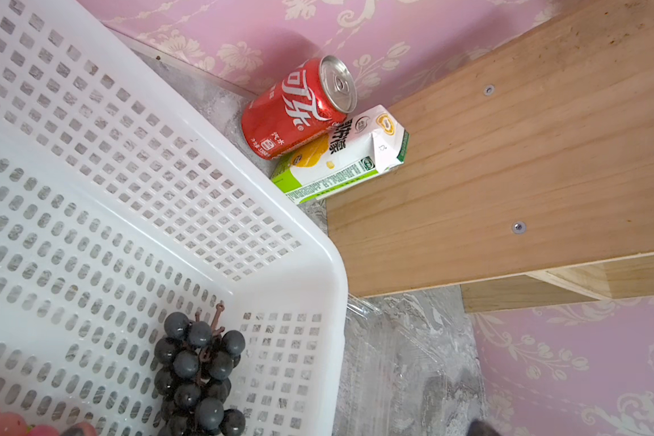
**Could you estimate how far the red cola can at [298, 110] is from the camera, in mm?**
357 millimetres.

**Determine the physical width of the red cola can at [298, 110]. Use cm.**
6.0 centimetres.

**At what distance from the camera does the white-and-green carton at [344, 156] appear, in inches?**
14.5 inches.

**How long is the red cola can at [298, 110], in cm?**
12.1 centimetres.

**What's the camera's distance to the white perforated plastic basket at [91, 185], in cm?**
28.1 centimetres.

